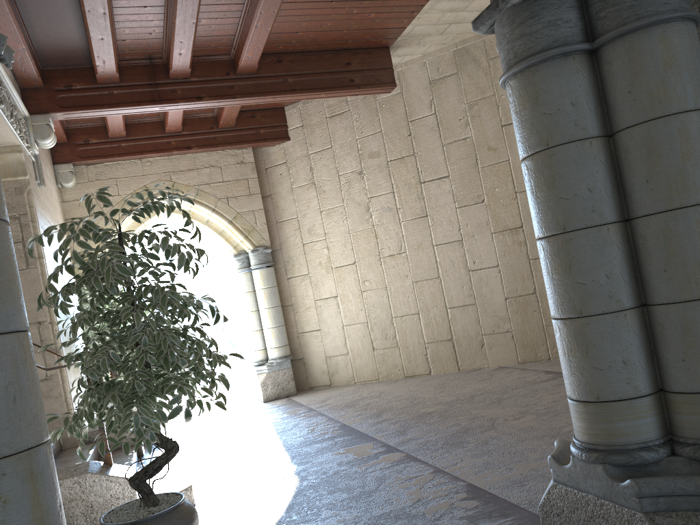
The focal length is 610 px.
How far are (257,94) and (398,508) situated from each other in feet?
13.2

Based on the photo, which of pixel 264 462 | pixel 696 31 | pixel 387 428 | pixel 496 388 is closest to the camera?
pixel 696 31

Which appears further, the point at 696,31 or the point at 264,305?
the point at 264,305

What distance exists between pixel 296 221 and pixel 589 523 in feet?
19.0

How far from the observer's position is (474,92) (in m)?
6.14

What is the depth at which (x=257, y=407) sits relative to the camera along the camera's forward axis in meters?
6.65

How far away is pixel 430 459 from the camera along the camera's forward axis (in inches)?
136

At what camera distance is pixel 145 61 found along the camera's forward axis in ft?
17.0

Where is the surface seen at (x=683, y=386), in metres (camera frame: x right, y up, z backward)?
(0.85, -0.24, -1.55)

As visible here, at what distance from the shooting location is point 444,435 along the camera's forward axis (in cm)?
391

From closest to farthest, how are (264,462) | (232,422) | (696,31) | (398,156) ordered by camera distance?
(696,31) < (264,462) < (232,422) < (398,156)

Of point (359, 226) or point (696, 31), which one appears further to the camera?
point (359, 226)

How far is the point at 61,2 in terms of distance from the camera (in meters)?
4.07

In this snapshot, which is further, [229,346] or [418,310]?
[229,346]

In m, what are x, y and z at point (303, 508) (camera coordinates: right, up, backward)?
(-0.23, -1.09, -3.04)

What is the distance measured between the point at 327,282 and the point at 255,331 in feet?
3.36

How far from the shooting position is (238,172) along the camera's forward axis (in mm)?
7024

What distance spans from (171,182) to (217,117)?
0.89 metres

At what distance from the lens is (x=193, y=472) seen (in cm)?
426

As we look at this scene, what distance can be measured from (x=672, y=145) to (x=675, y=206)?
0.49 ft

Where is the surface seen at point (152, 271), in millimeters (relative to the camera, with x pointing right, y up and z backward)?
(-838, 83, -2564)

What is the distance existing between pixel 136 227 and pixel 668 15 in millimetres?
6168

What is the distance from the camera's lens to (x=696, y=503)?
146cm
